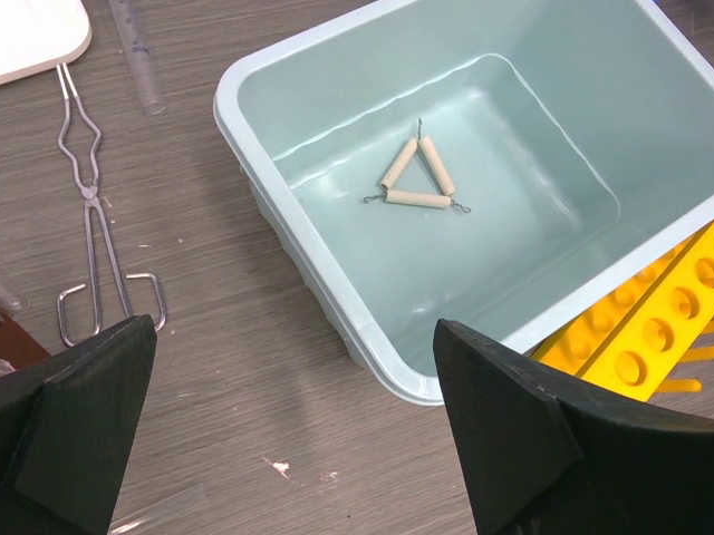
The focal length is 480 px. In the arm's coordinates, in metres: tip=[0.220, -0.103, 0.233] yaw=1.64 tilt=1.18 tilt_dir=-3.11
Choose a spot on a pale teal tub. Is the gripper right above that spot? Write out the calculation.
Pale teal tub: at (605, 145)
Where the gripper would land: (266, 381)
Offset right in the picture: about 0.259 m
Offset up in the picture: about 0.177 m
Picture right, in the arm's axes = (cos(yaw), sin(yaw)) = (cos(1.64), sin(1.64)) = (-0.069, 0.998)
Picture up, in the arm's axes = (-sin(yaw), cos(yaw)) = (-0.998, -0.069)
Move = offset right * picture right + offset up * picture up = 0.259 * (-0.069, 0.998) + 0.177 * (-0.998, -0.069) = (-0.195, 0.246) m
Goal = tip + move = (0.220, -0.103) + (-0.195, 0.246) = (0.025, 0.143) m
Length of the move = sqrt((-0.195)^2 + 0.246^2) = 0.314 m
Lined up (within 0.02 m)? 0.314 >= 0.02, so no
